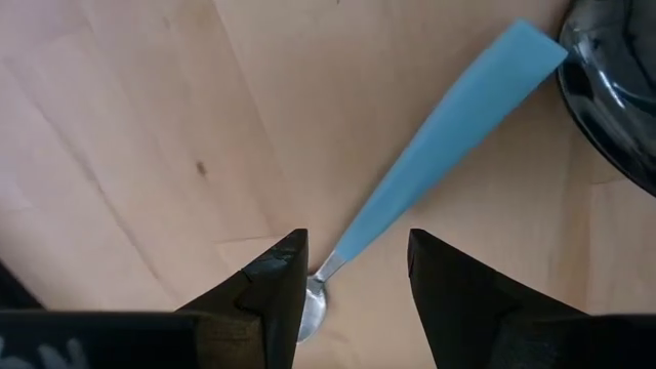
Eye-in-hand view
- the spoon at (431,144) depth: 9.7cm
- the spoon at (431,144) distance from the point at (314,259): 4.7cm
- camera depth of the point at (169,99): 12.3cm
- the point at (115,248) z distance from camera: 17.7cm
